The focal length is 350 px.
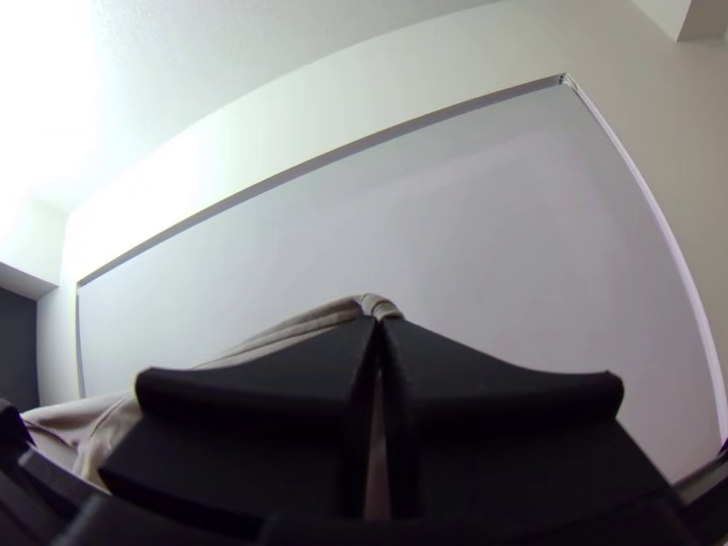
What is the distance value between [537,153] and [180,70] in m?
1.061

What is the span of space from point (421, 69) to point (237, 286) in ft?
2.507

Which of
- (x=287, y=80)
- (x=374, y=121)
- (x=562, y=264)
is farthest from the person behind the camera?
(x=287, y=80)

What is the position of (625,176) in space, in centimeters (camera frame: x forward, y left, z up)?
(62.4, -61.4, 20.9)

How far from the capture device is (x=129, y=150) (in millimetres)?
1020

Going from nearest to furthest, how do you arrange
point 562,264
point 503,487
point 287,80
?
point 503,487, point 562,264, point 287,80

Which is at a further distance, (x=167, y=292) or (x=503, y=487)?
(x=167, y=292)

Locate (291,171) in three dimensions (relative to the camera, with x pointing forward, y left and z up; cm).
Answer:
(86.5, 19.1, 26.1)

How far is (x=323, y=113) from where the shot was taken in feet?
2.894

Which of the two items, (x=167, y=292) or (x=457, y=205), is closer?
(x=457, y=205)

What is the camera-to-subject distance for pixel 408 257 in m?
0.734

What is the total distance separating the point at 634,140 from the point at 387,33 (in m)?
0.785

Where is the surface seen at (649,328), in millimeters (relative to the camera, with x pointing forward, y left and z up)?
(543, -594, -139)

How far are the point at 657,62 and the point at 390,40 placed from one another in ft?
2.937

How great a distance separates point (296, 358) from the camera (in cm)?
6.5

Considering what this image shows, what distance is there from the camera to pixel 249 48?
33.14 inches

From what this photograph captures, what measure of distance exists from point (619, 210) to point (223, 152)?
1.088 metres

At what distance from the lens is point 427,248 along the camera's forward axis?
0.726 metres

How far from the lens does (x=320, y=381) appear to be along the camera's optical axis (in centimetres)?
5.4

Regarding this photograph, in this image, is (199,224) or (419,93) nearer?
(419,93)

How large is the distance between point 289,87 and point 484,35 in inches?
24.48

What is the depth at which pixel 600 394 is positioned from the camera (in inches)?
1.49

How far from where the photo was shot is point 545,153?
2.278 feet
